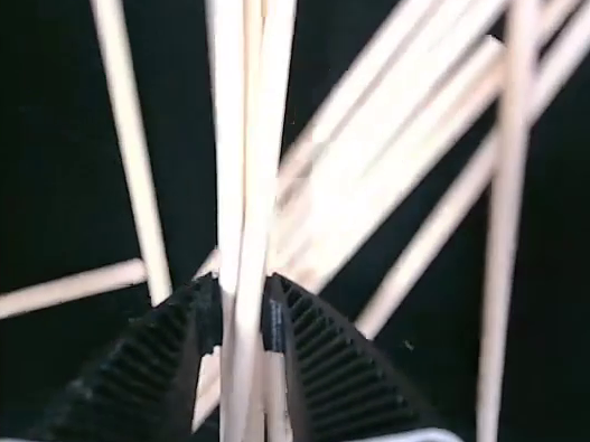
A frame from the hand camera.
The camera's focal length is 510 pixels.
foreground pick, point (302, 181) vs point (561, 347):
point (302, 181)
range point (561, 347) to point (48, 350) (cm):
15
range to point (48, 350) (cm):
15
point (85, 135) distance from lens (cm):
13
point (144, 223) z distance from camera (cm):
13
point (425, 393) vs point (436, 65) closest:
point (436, 65)
